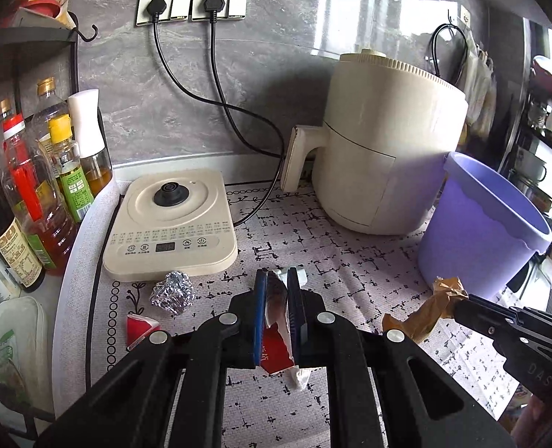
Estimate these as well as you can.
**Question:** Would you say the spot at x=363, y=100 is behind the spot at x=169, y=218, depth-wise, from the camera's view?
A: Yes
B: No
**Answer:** B

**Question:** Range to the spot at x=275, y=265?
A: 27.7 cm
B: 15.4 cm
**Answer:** A

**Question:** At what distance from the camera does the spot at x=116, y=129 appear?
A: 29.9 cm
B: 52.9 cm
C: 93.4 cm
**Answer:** A

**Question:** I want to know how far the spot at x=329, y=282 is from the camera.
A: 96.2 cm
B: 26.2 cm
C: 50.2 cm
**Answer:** B

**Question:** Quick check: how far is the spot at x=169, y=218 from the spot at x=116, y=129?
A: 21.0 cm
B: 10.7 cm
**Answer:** A

